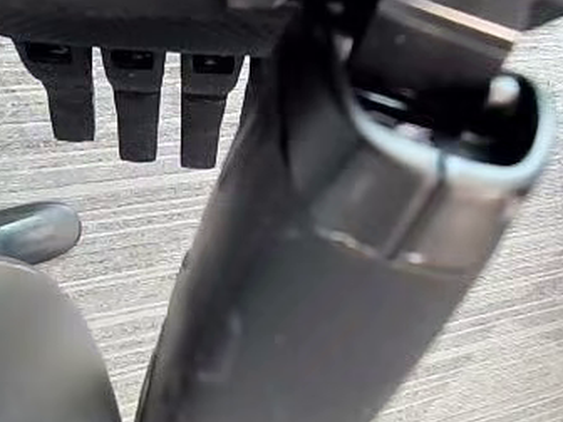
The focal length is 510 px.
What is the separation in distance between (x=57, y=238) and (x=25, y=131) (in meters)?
0.142

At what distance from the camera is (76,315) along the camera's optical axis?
14.4cm

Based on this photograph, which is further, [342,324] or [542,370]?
[542,370]

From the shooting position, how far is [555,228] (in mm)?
986

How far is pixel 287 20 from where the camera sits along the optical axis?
2.68 inches

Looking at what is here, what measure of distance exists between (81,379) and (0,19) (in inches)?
3.36

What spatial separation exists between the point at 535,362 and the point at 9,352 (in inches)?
40.52

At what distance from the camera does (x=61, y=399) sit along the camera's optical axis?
0.375ft

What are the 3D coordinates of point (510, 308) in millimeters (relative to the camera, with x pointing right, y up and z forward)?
(386, -163, 956)

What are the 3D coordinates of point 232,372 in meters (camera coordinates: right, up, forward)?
(-0.007, -0.022, 0.072)

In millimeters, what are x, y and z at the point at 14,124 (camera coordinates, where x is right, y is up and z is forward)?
(-335, 107, 593)

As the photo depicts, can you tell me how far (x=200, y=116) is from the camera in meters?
0.148

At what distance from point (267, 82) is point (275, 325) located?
1.19 inches

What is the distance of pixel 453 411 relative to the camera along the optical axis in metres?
0.922

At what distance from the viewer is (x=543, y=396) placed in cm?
100.1

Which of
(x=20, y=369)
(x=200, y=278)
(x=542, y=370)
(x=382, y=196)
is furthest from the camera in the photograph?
(x=542, y=370)

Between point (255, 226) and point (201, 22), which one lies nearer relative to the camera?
point (255, 226)

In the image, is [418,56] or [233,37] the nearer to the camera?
[418,56]

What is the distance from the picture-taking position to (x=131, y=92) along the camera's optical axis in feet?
0.464

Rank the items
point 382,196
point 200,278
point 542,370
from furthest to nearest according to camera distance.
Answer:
point 542,370 → point 200,278 → point 382,196

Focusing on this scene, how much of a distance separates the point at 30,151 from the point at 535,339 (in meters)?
0.893

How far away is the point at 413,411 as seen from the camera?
34.99 inches
